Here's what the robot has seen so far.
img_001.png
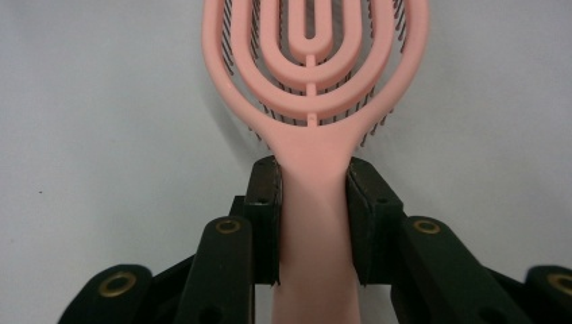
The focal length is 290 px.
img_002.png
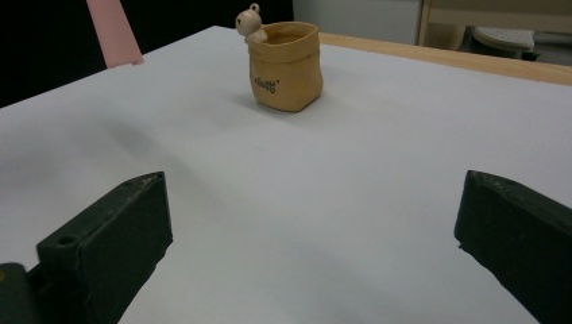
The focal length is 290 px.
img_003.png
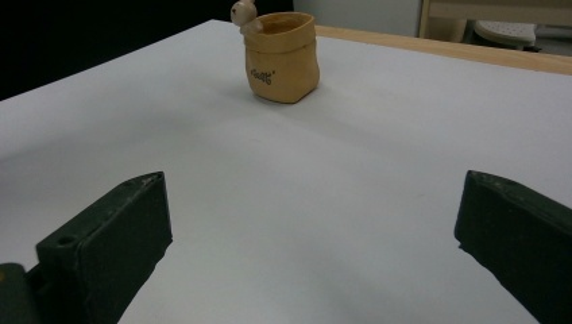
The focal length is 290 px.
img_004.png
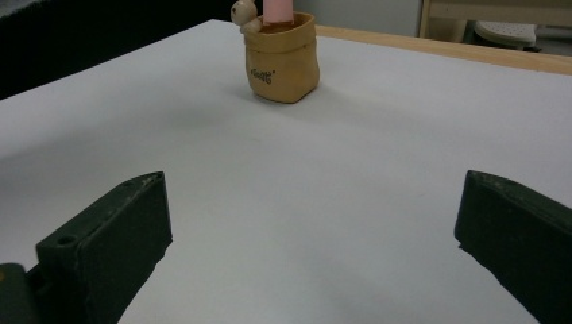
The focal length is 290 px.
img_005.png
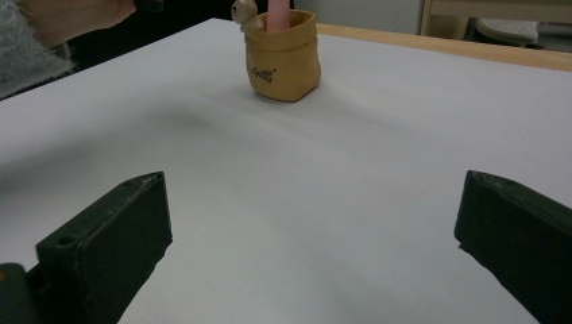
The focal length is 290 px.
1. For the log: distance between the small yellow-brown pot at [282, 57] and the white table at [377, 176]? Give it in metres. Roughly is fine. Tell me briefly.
That's roughly 0.15 metres.
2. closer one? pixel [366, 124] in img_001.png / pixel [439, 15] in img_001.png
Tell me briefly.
I'd say pixel [366, 124] in img_001.png.
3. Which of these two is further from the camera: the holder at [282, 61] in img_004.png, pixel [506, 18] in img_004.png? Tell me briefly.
Pixel [506, 18] in img_004.png is further.
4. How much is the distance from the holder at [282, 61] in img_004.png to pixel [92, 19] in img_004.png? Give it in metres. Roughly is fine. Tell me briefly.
The distance is about 0.87 metres.
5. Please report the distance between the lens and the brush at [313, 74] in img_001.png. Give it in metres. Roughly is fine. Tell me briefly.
It's roughly 0.08 metres from the lens.
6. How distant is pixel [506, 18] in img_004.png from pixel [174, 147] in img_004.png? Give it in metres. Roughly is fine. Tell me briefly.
roughly 1.39 metres
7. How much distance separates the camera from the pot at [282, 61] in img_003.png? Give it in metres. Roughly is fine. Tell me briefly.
0.29 metres.
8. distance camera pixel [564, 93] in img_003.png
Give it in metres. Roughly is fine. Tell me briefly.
Pixel [564, 93] in img_003.png sits about 0.26 metres away.
